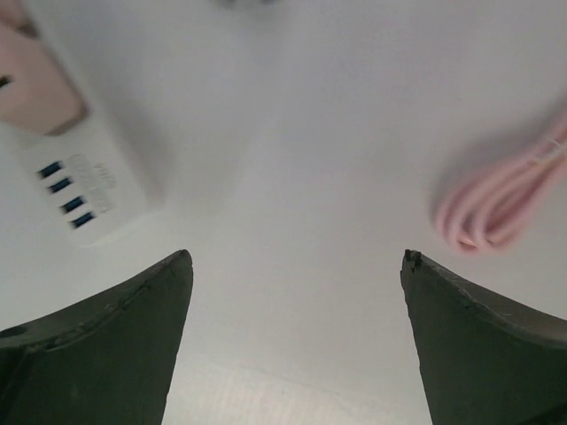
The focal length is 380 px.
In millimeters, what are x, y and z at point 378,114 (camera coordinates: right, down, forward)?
(62, -63, 243)

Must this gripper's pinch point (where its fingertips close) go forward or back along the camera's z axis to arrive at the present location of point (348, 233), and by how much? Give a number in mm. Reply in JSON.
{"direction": "forward", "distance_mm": 94}

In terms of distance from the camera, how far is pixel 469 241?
23.1cm

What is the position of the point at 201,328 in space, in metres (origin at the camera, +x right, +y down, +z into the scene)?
(-0.051, 0.073, 0.241)

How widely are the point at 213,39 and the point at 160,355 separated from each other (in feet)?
0.64

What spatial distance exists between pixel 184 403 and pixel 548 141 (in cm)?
28.3

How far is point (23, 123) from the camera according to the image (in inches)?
7.13

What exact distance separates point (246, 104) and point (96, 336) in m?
0.19

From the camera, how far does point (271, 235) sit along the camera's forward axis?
0.24m

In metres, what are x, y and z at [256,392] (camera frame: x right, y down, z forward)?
(-0.017, 0.115, 0.242)

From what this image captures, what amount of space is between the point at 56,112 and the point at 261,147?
0.362 ft

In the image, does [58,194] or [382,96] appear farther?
[382,96]

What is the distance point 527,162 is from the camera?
0.23m

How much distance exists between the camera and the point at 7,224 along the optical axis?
0.780ft

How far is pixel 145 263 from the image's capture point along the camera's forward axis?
0.24m

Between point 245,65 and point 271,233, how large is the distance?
10.7 centimetres

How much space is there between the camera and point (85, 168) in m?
0.21

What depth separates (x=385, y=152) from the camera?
9.58 inches

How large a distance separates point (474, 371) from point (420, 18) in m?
0.23

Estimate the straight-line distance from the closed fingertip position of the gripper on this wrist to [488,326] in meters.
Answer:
0.08

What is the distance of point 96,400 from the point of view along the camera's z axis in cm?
8.1

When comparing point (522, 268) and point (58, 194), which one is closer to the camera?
point (58, 194)

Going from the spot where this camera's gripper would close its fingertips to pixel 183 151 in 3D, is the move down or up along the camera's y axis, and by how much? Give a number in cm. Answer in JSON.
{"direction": "up", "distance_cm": 5.6}

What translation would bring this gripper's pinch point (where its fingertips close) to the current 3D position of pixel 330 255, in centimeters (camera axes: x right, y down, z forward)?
(2.5, 0.9, 9.4)

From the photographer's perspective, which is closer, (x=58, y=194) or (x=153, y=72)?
(x=58, y=194)
